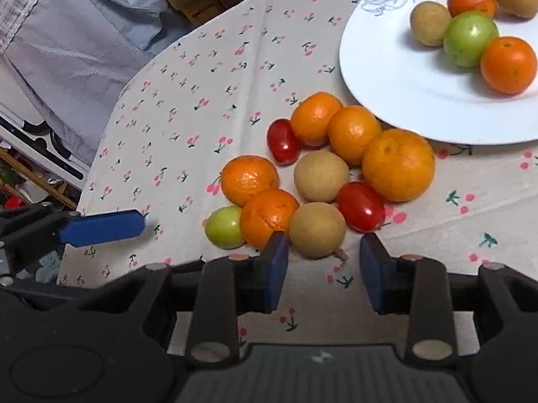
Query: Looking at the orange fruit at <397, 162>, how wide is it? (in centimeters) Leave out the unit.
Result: 3.4
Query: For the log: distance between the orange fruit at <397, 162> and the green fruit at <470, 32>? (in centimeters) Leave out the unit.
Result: 8.5
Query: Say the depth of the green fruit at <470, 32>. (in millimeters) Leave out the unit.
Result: 183
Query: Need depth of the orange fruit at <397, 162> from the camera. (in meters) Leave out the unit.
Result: 0.164
